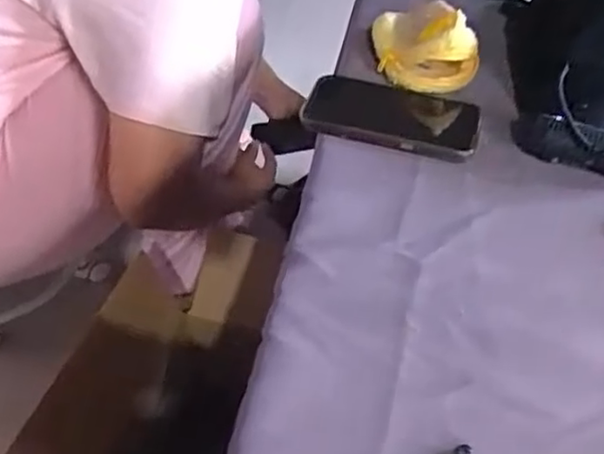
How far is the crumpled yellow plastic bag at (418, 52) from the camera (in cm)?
60.7
